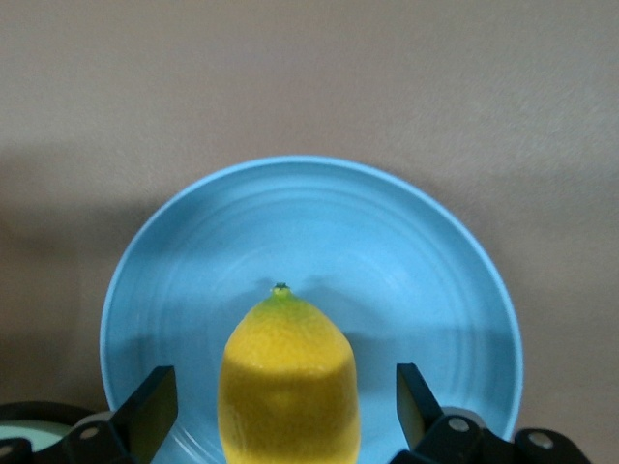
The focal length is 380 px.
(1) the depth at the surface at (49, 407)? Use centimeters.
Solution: 22.3 centimeters
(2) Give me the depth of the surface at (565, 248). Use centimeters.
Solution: 17.6 centimeters
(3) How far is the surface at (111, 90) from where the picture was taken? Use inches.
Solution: 7.6 inches
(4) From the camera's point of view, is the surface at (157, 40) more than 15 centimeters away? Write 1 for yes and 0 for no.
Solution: 1
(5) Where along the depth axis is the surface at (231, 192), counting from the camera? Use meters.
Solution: 0.176 meters
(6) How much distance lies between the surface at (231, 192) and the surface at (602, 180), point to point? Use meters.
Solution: 0.171 meters
